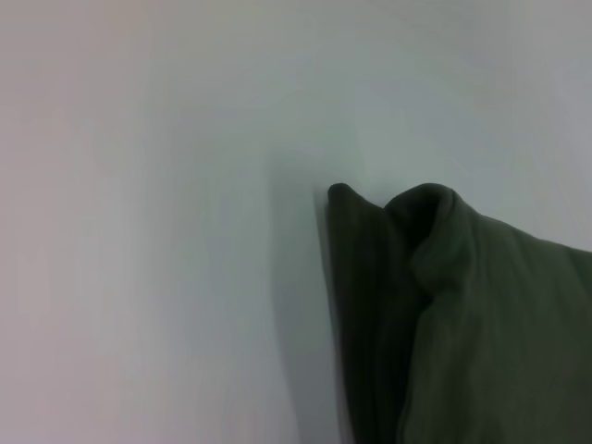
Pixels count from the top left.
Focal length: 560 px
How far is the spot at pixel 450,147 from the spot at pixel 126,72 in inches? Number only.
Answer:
8.1
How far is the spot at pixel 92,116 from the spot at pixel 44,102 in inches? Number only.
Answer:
0.7
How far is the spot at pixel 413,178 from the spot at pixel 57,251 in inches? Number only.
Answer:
7.8
